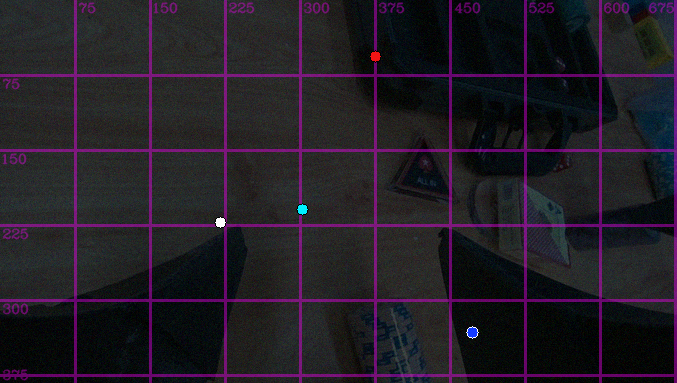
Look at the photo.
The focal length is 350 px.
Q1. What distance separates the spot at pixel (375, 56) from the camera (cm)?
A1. 26.3 cm

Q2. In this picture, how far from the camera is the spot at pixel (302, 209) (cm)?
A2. 23.7 cm

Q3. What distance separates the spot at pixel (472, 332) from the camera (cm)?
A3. 11.1 cm

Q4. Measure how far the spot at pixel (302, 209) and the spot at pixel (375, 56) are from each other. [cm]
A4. 13.0 cm

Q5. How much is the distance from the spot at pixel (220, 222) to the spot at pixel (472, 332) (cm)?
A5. 15.5 cm

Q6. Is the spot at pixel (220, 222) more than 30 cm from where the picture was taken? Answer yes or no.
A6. no

